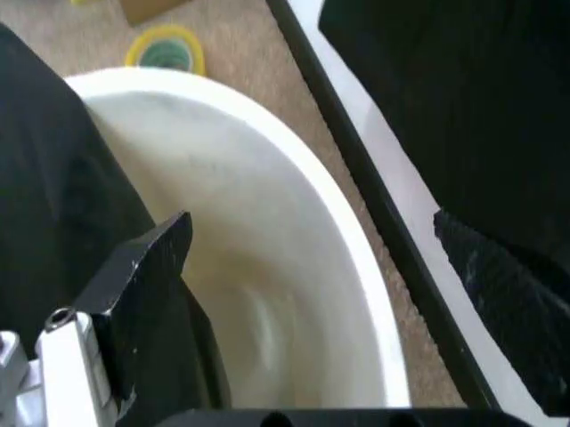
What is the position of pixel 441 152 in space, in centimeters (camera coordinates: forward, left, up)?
(19.1, -10.6, 3.2)

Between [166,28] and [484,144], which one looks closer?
[484,144]

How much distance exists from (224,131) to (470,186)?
15.4 cm

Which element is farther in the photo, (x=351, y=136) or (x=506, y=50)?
(x=351, y=136)

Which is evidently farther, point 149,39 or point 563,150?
point 149,39

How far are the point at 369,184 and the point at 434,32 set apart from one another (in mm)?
236

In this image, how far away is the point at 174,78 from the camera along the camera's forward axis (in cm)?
15.6

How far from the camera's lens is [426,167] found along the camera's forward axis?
0.674 feet

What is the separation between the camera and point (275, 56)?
49.5 centimetres

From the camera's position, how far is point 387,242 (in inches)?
15.50

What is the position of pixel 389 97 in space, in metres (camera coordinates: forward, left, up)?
(0.210, -0.079, 0.065)

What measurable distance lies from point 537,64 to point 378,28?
0.306ft

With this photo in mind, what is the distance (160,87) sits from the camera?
0.505 ft

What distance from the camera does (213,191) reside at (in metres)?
0.205

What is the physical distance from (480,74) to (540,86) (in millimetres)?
27

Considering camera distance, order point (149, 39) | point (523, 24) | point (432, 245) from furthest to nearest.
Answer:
point (149, 39) → point (432, 245) → point (523, 24)

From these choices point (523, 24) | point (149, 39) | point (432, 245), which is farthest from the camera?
point (149, 39)

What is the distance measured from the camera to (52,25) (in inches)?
20.08

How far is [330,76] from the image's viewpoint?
1.340 feet

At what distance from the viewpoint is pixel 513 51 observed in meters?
0.139

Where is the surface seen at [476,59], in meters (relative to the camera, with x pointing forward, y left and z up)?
(0.154, -0.105, 0.064)

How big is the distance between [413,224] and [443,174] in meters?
0.162

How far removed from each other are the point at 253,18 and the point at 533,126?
477mm
